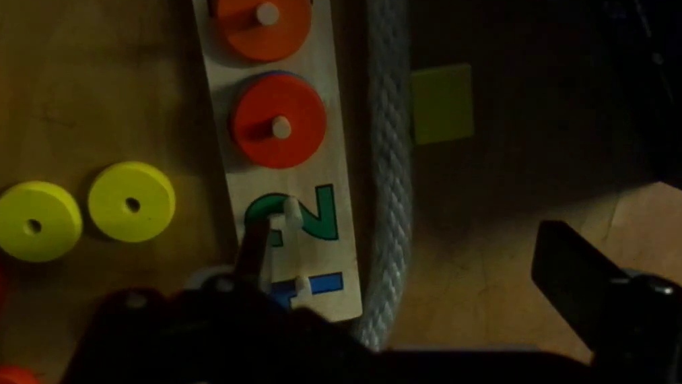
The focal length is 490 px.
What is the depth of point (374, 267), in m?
0.236
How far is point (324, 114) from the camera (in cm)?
19.0
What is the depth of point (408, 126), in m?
0.213
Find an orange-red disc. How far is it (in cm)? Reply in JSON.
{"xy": [279, 98], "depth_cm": 18.7}
